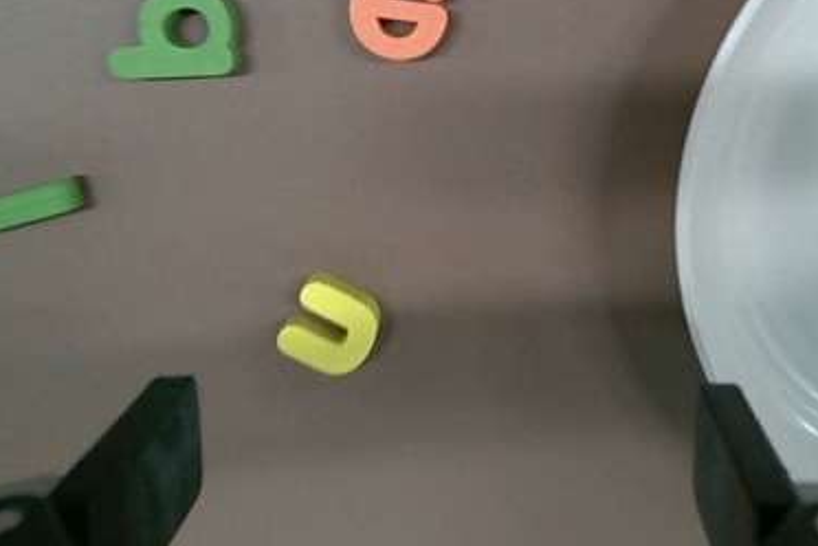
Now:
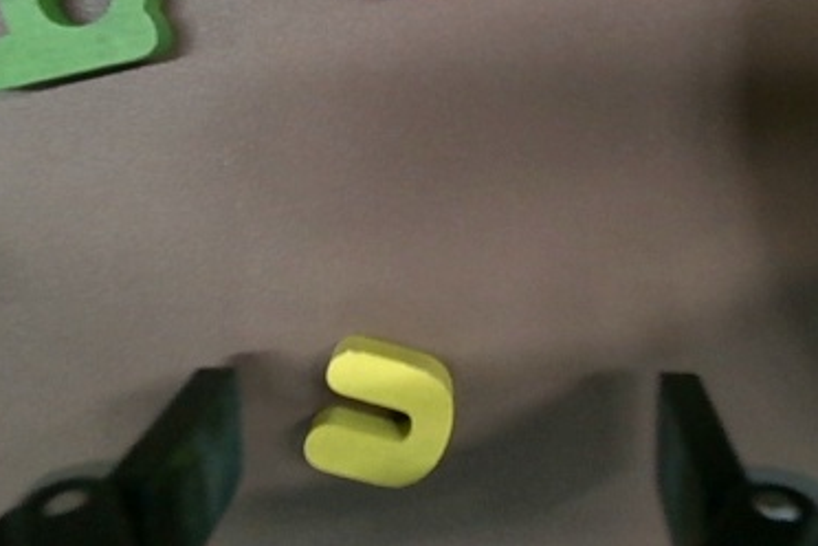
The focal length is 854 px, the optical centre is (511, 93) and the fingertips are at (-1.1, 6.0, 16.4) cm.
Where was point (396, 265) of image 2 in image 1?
[358, 232]
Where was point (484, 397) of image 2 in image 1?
[402, 326]
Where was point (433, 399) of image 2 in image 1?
[364, 322]
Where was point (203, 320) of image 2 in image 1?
[228, 244]
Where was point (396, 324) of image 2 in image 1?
[351, 270]
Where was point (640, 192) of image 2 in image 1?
[526, 212]
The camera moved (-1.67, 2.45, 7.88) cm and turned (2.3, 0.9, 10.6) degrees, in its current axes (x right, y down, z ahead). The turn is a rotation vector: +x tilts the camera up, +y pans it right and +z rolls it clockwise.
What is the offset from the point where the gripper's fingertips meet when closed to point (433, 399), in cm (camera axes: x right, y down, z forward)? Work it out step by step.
Match in image 1: (364, 322)
Lens distortion: small
Corrected for the turn = (364, 322) rotated by (-2.3, -0.9, -10.6) degrees = (397, 384)
Shift in x = 397 − 433 = -36 px
Pixels from centre = 397 − 511 = -114 px
Depth = (focal length × move right − pixels from centre × move ahead) / shift = (854 × (-1.67) − (-114) × 7.88) / (-36) = (-1426.18 − (-898.32)) / (-36) = -527.86 / (-36) = 14.7 cm
Right of the camera = (x − centre x) × depth / focal length = (433 − 511) × 14.7 / 854 = -1.3 cm
Down from the camera = (y − centre y) × depth / focal length = (399 − 93) × 14.7 / 854 = 5.3 cm
Offset = (right, down, depth) − fingertips = (-1.3, 5.3, 14.7) − (-1.1, 6.0, 16.4) = (-0.2, -0.7, -1.7) cm
Is that point where the fingertips would close? yes
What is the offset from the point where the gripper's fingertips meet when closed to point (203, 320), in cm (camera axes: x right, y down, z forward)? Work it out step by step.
Match in image 1: (228, 244)
Lens distortion: small
Corrected for the turn = (228, 244) rotated by (-2.3, -0.9, -10.6) degrees = (247, 332)
Shift in x = 247 − 203 = 44 px
Pixels from centre = 247 − 511 = -264 px
Depth = (focal length × move right − pixels from centre × move ahead) / shift = (854 × (-1.67) − (-264) × 7.88) / 44 = (-1426.18 − (-2080.32)) / 44 = 654.14 / 44 = 14.9 cm
Right of the camera = (x − centre x) × depth / focal length = (203 − 511) × 14.9 / 854 = -5.4 cm
Down from the camera = (y − centre y) × depth / focal length = (320 − 93) × 14.9 / 854 = 4.0 cm
Offset = (right, down, depth) − fingertips = (-5.4, 4.0, 14.9) − (-1.1, 6.0, 16.4) = (-4.3, -2.0, -1.5) cm
Is that point where the fingertips would close? no
